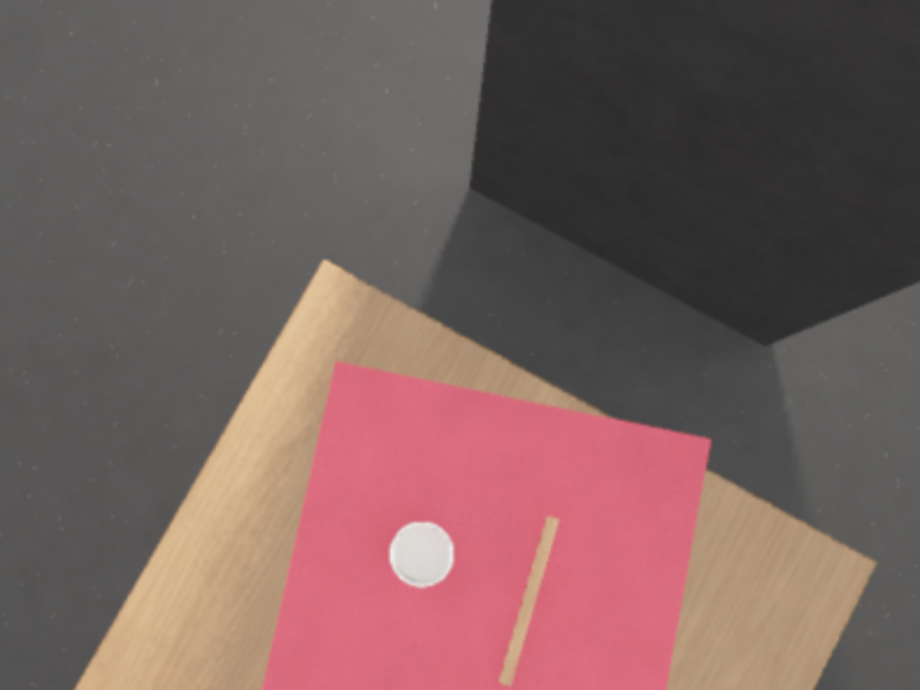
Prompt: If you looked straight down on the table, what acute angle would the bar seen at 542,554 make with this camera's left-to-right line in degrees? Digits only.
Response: 73

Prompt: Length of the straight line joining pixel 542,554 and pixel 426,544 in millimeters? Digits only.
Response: 98

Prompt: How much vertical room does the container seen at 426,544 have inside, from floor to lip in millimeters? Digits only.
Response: 18

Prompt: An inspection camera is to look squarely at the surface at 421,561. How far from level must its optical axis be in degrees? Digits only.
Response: 90

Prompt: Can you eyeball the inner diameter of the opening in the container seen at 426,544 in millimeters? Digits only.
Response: 49

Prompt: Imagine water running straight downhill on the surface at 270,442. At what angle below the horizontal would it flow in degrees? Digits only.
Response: 0

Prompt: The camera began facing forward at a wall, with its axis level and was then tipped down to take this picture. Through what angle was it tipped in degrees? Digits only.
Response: 82

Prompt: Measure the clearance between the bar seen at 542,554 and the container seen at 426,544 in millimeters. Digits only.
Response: 68

